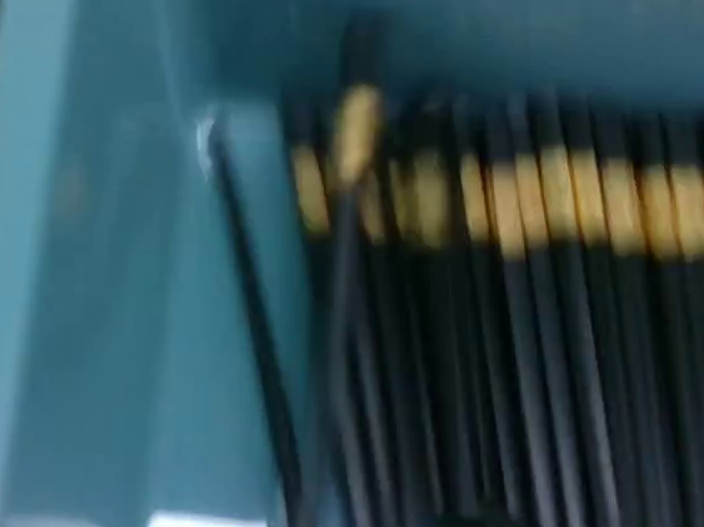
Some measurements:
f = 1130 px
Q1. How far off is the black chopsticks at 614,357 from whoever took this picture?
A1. Approx. 28.6 cm.

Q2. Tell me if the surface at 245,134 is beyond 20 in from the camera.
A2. No.

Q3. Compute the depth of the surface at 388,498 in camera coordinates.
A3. Approx. 27.4 cm.

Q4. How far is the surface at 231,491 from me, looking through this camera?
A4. Approx. 28.0 cm.

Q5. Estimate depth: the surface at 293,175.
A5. Approx. 30.6 cm.

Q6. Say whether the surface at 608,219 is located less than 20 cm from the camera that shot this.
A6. No.

